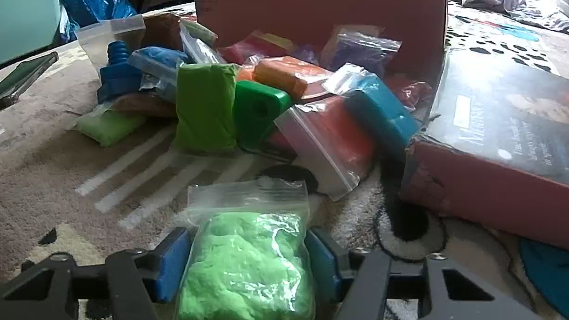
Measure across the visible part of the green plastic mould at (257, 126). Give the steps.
True span ≈ 4.0 cm
Endpoints: (253, 151), (266, 85)
Span in the image = √((266 - 253)² + (151 - 85)²) = 67 px
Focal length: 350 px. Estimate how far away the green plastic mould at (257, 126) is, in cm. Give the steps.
Depth = focal length · true span / span in the image = 350 · 4.0 / 67 = 20.9 cm
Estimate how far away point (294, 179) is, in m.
0.181
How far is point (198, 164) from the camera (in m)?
0.202
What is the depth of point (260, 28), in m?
0.347
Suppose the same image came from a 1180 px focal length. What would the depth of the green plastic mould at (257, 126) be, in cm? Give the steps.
Depth = focal length · true span / span in the image = 1180 · 4.0 / 67 = 70.4 cm
